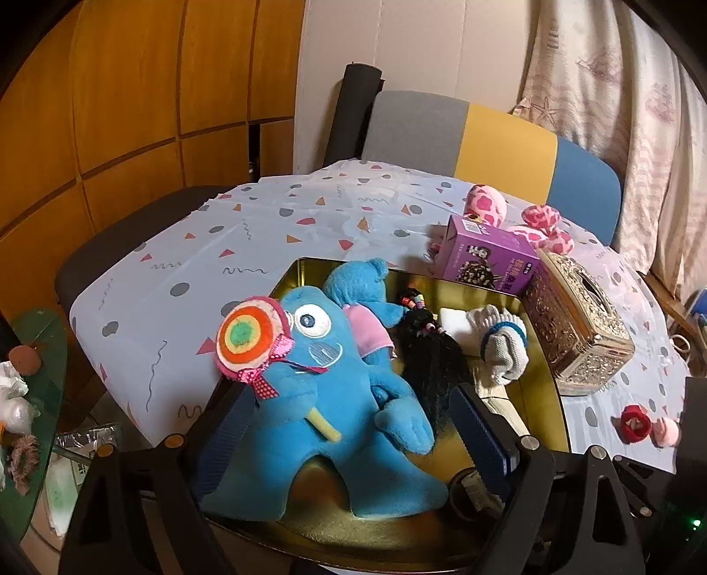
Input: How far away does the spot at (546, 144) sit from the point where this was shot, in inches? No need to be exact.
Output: That's 27 in.
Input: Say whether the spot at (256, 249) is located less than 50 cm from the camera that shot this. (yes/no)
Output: Yes.
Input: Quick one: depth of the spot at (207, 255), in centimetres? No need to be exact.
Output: About 39 cm.
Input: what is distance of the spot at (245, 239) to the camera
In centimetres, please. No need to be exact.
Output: It's 43 cm away.
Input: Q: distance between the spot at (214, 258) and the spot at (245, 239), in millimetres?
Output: Roughly 69 mm.
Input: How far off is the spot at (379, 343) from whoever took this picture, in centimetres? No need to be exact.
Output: It's about 23 cm away.
